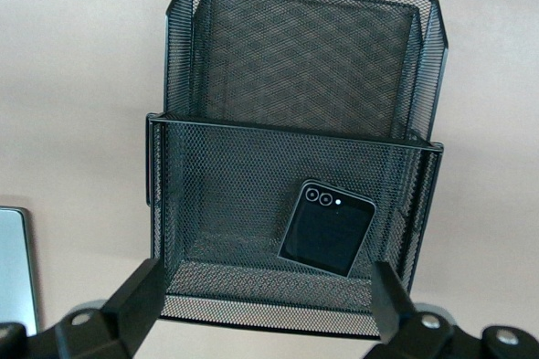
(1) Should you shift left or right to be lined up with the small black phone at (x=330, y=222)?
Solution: Right.
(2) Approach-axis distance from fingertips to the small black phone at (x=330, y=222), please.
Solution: Around 16 centimetres.
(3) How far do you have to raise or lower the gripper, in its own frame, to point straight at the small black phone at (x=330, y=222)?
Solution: Down 3 centimetres.
